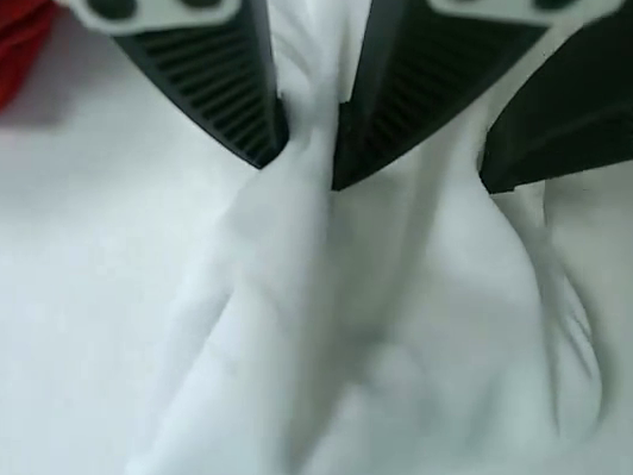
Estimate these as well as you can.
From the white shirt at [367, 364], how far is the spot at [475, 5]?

It's about 0.099 m.

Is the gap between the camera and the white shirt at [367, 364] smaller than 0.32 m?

Yep.

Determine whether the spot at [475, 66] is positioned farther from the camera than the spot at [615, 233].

Nope.

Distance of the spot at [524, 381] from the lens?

Around 0.152 m.

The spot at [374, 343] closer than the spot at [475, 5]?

Nope.

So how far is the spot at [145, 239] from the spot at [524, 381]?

That's roughly 0.122 m.

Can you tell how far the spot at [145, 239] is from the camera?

I'd estimate 0.174 m.

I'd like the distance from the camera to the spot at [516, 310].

Its depth is about 0.153 m.

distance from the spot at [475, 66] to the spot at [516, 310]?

About 0.083 m apart.

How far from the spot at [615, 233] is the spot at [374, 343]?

~0.090 m

